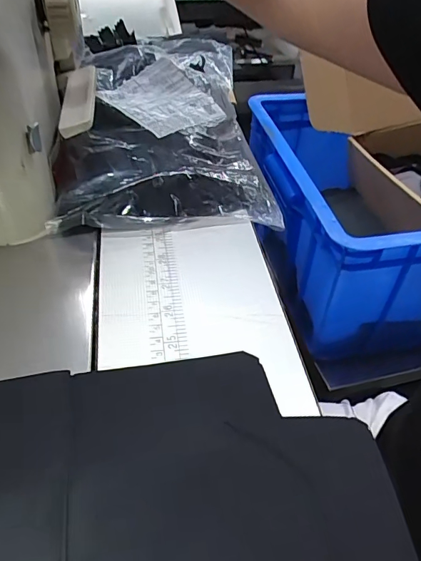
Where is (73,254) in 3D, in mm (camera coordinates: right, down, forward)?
(-107, -21, 352)

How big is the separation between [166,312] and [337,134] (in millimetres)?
564

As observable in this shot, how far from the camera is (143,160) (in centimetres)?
34.9

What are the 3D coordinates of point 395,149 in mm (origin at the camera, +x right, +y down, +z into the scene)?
(301, -214, 734)

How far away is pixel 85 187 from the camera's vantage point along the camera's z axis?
337 mm

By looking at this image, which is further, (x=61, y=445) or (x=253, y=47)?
(x=253, y=47)

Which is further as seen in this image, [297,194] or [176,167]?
[297,194]

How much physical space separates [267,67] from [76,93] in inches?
89.18

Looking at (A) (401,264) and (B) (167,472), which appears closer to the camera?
(B) (167,472)

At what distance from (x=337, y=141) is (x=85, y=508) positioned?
2.252ft

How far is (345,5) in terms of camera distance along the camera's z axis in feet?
1.092

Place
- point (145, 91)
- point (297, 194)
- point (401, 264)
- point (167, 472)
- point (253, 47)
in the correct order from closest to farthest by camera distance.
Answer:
point (167, 472) < point (145, 91) < point (401, 264) < point (297, 194) < point (253, 47)

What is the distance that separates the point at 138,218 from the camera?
345mm

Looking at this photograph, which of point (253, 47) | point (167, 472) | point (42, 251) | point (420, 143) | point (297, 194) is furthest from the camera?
point (253, 47)

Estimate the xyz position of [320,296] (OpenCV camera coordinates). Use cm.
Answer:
(12.5, 1.8, 51.5)

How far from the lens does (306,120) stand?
0.702m

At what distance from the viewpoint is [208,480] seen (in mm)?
217

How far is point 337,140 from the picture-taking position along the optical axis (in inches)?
29.10

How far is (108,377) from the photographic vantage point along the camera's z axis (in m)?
0.253

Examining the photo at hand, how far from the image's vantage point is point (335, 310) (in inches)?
20.41

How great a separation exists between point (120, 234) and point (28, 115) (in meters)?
0.102

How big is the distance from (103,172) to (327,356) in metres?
0.378

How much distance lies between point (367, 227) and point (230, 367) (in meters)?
0.513
